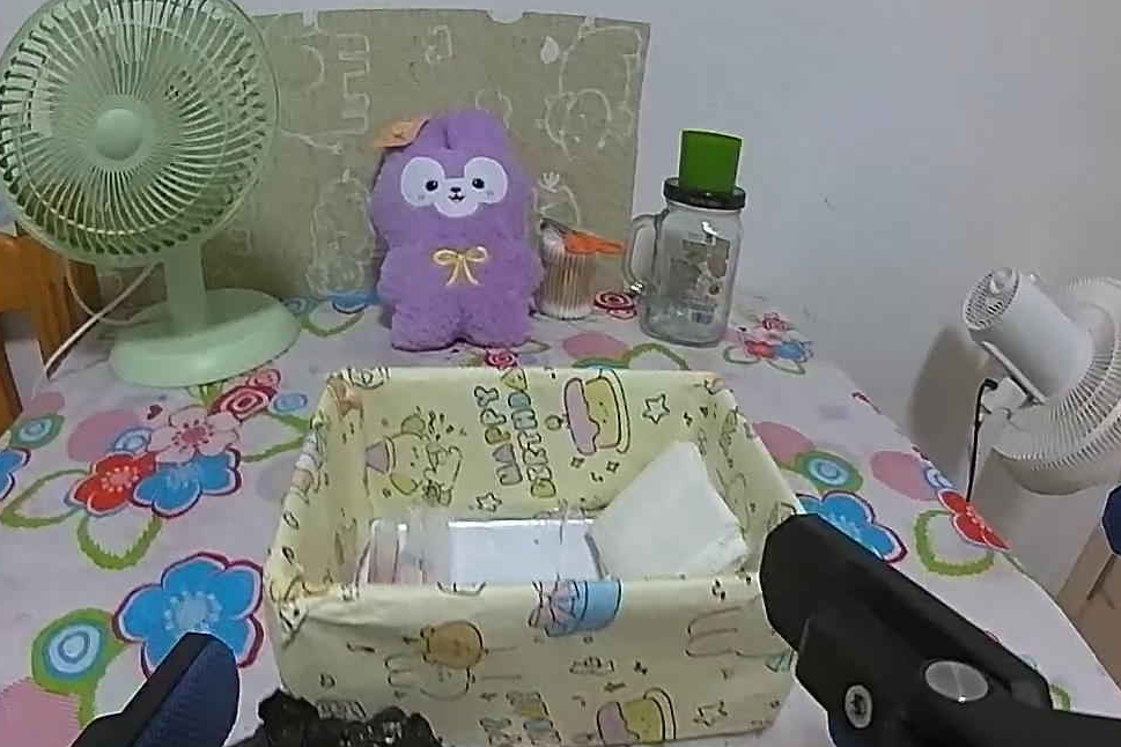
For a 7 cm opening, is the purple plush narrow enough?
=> nope
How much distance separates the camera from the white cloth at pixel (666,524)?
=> about 31.3 cm
